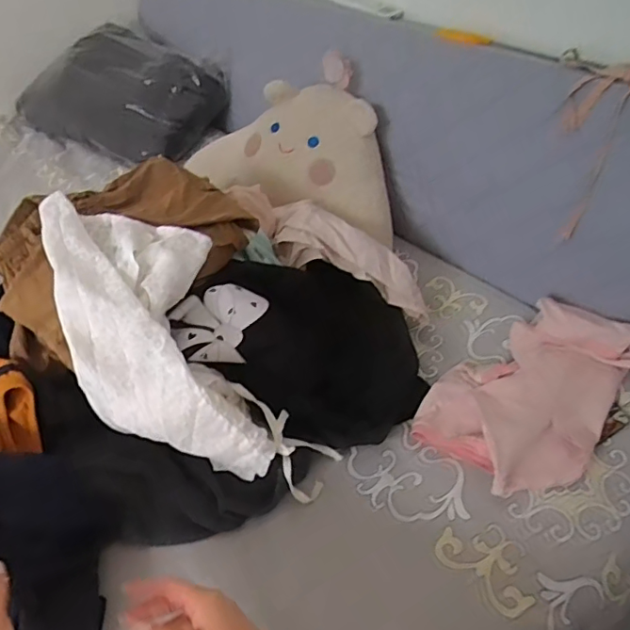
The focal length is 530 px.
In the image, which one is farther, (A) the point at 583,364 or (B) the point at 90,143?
(B) the point at 90,143

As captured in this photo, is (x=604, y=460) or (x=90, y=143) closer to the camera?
(x=604, y=460)

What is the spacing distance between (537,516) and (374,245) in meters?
0.405

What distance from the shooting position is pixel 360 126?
0.848 metres

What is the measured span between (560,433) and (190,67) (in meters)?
1.004

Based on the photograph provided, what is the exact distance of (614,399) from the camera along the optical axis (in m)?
0.688

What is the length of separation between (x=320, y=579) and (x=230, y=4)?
1.096 metres

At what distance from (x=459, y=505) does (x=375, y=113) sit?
23.90 inches

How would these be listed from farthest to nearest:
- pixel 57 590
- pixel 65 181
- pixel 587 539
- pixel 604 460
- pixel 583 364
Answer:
pixel 65 181, pixel 583 364, pixel 604 460, pixel 587 539, pixel 57 590

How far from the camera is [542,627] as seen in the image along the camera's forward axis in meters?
0.510

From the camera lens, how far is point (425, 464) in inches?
25.27

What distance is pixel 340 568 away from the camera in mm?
550

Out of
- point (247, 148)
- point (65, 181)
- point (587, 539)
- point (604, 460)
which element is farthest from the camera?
point (65, 181)

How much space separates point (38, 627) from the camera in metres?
0.480

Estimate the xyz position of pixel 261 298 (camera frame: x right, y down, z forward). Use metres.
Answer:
(-0.064, -0.020, 0.627)

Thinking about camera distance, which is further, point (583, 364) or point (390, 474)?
point (583, 364)

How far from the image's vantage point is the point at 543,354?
0.714 m

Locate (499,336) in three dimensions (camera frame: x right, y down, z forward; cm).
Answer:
(27.3, 3.2, 77.9)

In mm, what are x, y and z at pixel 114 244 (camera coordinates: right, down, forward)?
(-229, -80, 600)

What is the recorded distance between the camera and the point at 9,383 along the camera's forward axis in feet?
1.846

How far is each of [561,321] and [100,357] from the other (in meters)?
0.586

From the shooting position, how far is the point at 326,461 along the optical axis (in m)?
0.648

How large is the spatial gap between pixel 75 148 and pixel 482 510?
1139 millimetres
